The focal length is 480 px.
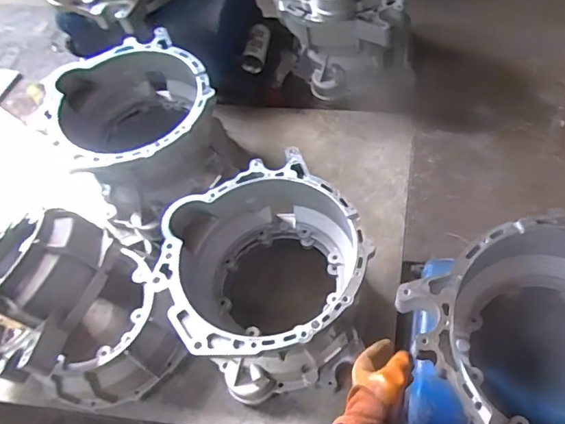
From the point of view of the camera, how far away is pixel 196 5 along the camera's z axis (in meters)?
1.266

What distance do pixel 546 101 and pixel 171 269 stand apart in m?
1.007

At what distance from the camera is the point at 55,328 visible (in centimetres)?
86.4

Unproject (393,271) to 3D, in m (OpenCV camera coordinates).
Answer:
(0.240, 0.128, 1.004)

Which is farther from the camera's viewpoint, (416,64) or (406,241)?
(416,64)

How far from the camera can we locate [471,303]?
0.673m

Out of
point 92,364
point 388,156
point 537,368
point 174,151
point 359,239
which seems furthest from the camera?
point 388,156

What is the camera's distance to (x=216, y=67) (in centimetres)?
130.9

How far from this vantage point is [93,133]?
118.3 cm

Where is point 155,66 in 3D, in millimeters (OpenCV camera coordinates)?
(-282, -329, 1190)

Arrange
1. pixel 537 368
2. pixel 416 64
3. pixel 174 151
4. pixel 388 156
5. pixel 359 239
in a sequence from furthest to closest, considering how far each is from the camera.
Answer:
1. pixel 416 64
2. pixel 388 156
3. pixel 174 151
4. pixel 359 239
5. pixel 537 368

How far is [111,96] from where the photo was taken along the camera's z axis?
3.875 ft

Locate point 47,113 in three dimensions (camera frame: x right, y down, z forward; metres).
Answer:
(-0.447, -0.187, 1.033)

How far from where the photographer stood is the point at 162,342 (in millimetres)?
938

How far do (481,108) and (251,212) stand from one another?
2.092ft

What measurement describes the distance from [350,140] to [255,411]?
686 mm

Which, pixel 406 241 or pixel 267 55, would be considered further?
pixel 267 55

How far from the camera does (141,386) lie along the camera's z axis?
93.5 cm

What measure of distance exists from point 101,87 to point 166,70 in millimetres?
148

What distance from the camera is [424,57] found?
129.9 cm

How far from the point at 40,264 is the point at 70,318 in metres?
0.106

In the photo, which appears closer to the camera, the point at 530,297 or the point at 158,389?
the point at 530,297

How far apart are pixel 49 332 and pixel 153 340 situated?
0.164m
